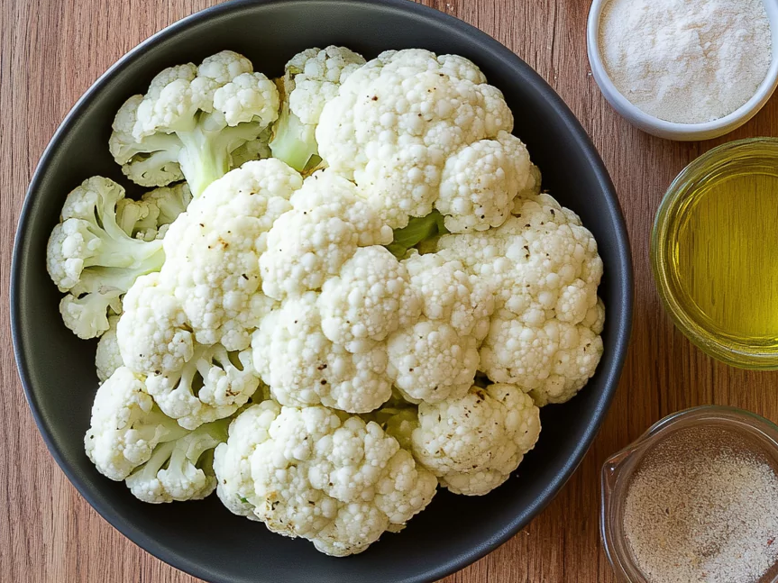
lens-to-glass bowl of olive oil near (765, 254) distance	51.8 centimeters
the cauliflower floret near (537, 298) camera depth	44.3 centimeters
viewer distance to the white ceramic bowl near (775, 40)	50.2 centimeters
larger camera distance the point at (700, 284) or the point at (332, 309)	The point at (700, 284)
